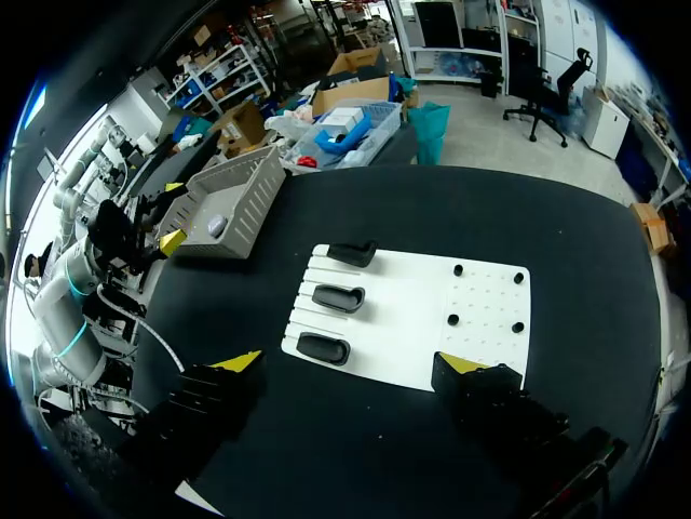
please estimate depth for the white board @ (432, 323)
In cm, please.
Answer:
23.7 cm.
Give me the direct distance from the white board @ (432, 323) to the small pale earbud case @ (216, 225). In cm, please.
Answer:
47.3 cm.
between the small pale earbud case @ (216, 225) and the spot at (340, 87) which is further from camera
Answer:
The spot at (340, 87).
For this image, determine the depth of the spot at (241, 148). In cm, please.
Answer:
220.1 cm.
Not the pixel distance, the real one: how far is the spot at (454, 306) from the spot at (489, 372) (cm)?
Answer:
17.3 cm.
